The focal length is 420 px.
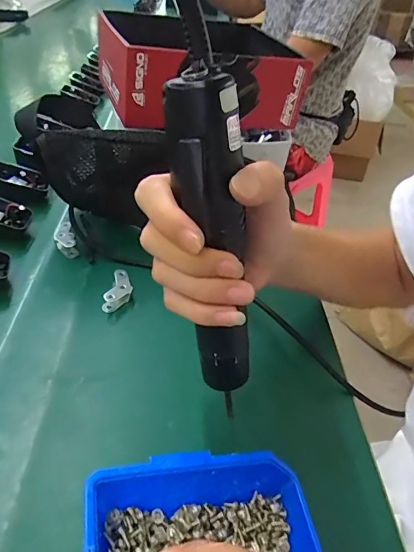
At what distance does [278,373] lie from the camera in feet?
1.276

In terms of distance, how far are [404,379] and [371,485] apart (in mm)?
1133

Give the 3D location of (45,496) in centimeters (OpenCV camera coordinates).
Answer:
(-10.3, 13.9, 26.7)

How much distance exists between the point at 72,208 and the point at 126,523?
31.6 cm

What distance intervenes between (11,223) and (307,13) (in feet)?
2.812

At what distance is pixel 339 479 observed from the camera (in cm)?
32.6

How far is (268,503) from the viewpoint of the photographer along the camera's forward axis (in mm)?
249

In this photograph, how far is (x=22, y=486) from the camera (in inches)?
10.49

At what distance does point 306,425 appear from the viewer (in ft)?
1.194

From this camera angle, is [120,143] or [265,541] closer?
[265,541]

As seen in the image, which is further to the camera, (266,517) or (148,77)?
(148,77)

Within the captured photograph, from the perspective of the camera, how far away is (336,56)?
1.095m

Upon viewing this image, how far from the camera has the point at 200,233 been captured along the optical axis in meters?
0.212

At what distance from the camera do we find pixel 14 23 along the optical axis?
1326 mm

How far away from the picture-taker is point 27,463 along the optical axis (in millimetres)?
277

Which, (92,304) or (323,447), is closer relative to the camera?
(323,447)

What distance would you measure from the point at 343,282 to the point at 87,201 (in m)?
0.274

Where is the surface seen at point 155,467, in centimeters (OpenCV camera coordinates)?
(-2.7, 10.3, 22.6)

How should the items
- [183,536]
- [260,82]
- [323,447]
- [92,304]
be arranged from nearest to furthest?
[183,536] → [323,447] → [92,304] → [260,82]

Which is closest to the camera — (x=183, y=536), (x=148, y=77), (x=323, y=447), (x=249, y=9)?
(x=183, y=536)

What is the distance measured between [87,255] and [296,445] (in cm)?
27.6

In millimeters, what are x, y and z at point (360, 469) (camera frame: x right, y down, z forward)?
(118, 149, 325)

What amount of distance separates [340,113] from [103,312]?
110.4cm
